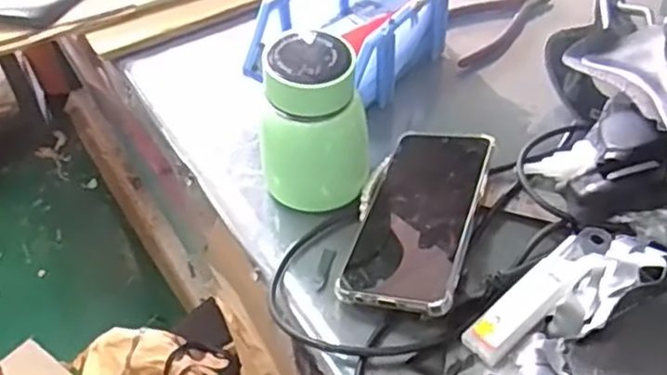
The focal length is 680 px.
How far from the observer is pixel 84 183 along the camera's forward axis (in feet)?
6.03

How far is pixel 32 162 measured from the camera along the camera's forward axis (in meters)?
1.87

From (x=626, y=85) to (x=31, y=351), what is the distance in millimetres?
1260

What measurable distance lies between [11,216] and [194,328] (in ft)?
2.45

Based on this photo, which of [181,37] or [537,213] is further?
[181,37]

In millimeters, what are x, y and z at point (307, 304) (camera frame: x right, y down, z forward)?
(-17, 80, 468)

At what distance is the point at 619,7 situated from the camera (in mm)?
689

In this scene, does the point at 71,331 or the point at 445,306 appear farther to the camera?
the point at 71,331

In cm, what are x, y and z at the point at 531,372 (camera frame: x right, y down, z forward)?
(11.9, 11.1, 40.9)

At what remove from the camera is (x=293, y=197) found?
20.84 inches

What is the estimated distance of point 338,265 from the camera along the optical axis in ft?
1.59

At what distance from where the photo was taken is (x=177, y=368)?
0.96 metres

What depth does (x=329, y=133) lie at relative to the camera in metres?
0.51

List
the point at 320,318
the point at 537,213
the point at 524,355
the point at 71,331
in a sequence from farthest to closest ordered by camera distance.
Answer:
the point at 71,331
the point at 537,213
the point at 320,318
the point at 524,355

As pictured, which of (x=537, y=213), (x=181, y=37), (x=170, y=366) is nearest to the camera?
(x=537, y=213)

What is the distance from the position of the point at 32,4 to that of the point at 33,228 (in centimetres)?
110.6

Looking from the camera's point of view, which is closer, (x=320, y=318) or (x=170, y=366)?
(x=320, y=318)

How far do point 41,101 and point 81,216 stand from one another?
0.34 meters

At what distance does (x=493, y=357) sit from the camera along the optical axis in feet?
1.38

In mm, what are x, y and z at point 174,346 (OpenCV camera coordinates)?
(-236, 236, 1013)

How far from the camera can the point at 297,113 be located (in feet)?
1.58

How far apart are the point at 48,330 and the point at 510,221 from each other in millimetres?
1348

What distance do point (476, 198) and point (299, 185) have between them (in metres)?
0.13
